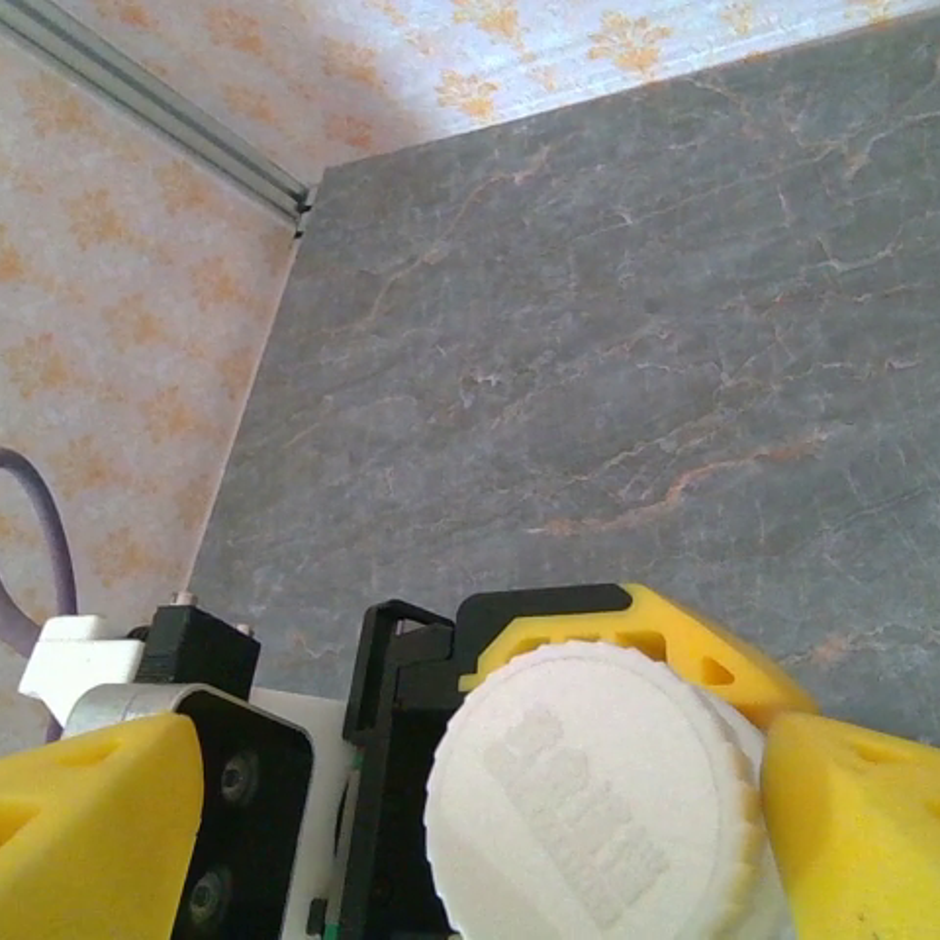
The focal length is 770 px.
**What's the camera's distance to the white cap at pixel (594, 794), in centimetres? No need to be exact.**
9cm

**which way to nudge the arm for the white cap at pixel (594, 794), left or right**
Right

